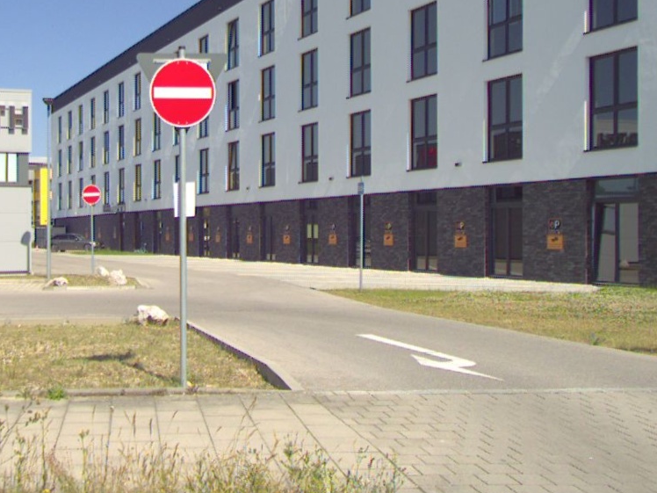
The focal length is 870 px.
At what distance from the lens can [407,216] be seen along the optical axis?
1314 inches

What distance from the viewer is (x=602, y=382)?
27.3ft

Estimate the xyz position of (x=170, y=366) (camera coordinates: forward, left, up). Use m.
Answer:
(8.72, 1.59, -1.17)

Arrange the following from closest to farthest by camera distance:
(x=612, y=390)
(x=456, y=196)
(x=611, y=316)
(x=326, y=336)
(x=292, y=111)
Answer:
(x=612, y=390) → (x=326, y=336) → (x=611, y=316) → (x=456, y=196) → (x=292, y=111)

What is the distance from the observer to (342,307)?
745 inches

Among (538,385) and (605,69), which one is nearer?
(538,385)

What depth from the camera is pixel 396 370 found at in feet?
29.1

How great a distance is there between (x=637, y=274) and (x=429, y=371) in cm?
1818

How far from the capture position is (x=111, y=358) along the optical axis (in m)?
9.39

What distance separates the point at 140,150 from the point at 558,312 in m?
47.5

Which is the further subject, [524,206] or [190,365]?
[524,206]

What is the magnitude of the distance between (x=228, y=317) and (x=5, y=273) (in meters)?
15.5

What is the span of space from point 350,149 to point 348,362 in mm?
27751

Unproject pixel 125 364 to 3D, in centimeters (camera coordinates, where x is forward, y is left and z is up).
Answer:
(910, 215, -121)

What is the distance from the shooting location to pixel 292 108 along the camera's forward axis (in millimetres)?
40763

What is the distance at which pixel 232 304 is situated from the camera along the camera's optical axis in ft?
65.0

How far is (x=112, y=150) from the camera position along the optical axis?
65.6 m

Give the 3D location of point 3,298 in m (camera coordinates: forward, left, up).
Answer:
(20.92, 8.11, -1.28)

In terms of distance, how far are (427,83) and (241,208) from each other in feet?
52.5

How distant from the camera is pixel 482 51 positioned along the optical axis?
29.8 m

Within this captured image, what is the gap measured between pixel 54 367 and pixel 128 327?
17.7 feet

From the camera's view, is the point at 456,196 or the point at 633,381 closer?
the point at 633,381

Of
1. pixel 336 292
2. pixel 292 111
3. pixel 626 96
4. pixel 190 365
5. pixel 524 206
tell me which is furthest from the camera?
pixel 292 111
